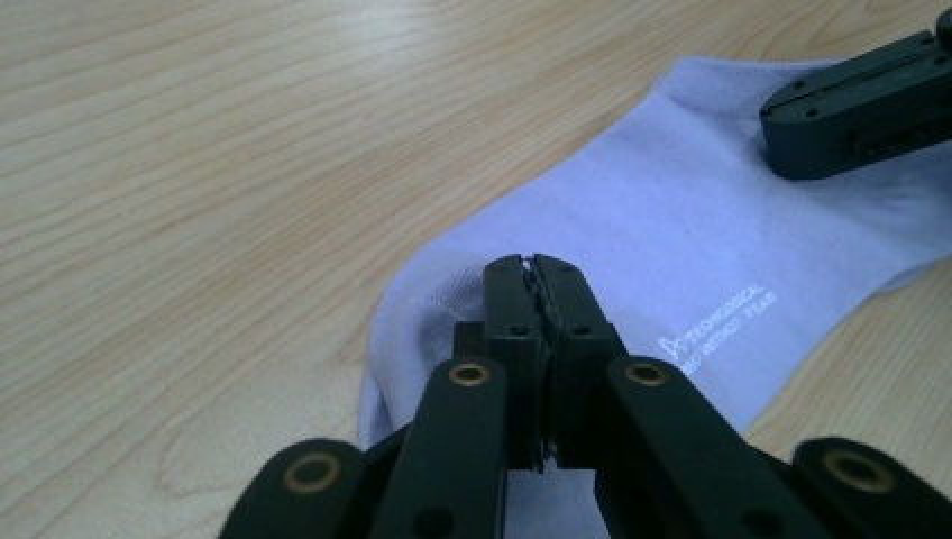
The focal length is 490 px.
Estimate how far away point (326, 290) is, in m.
0.121
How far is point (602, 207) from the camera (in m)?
0.132
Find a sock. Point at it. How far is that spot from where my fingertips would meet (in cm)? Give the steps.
Where the fingertips would meet: pixel (517, 302), depth: about 11.4 cm
Sock: pixel (733, 257), depth: about 13.0 cm
Ahead = object depth - fingertip depth = 13.0 - 11.4 = 1.6 cm
Right of the fingertips: about 5.9 cm
Down from the fingertips: about -1.1 cm
Distance = sqrt(ahead^2 + right^2 + down^2) = sqrt(1.6^2 + 5.9^2 + (-1.1)^2) = 6.2 cm
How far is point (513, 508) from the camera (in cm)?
8.8
